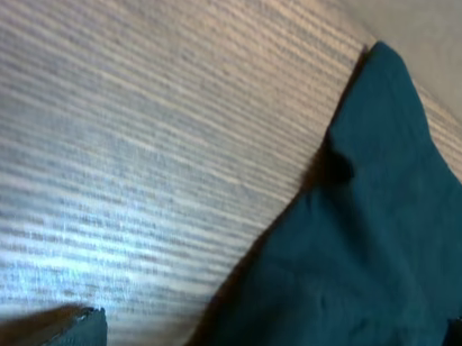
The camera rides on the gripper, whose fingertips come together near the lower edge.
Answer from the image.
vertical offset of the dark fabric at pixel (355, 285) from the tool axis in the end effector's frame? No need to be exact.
Down: 4 centimetres.
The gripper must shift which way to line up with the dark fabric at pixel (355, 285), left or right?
Right.
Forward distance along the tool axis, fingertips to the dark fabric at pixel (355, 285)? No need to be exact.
~6 centimetres.
